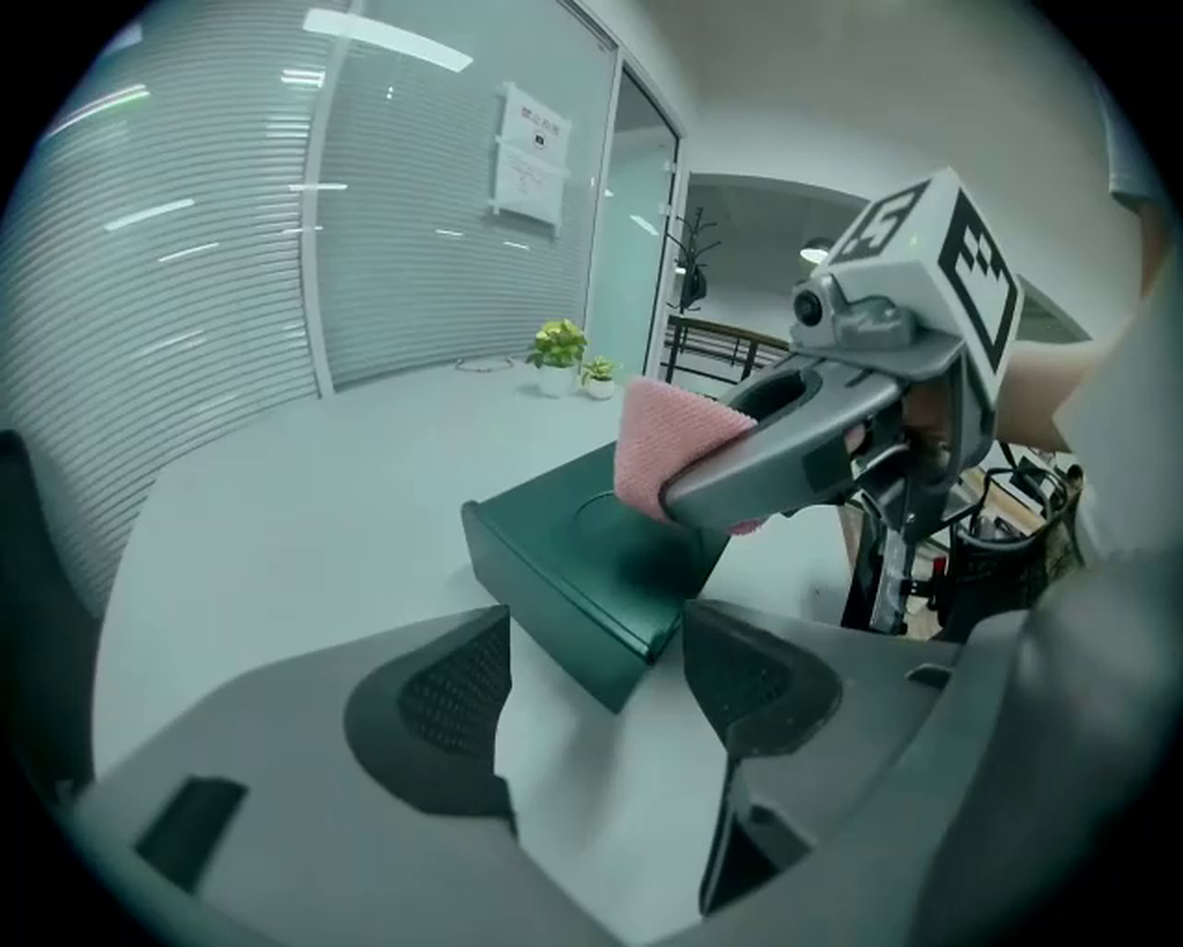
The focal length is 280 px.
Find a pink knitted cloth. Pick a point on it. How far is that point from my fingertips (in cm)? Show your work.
Where the fingertips would meet: pixel (610, 599), depth ≈ 11.0 cm
Pink knitted cloth: pixel (671, 426), depth ≈ 10.9 cm
Forward = object depth - fingertip depth = 10.9 - 11.0 = -0.1 cm
Right of the fingertips ≈ 2.5 cm
Down from the fingertips ≈ -7.1 cm
Straight-line distance = √(forward² + right² + down²) = √((-0.1)² + 2.5² + (-7.1)²) = 7.5 cm
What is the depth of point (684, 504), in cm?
11.2
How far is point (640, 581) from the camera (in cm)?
13.5
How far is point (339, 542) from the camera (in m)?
0.200
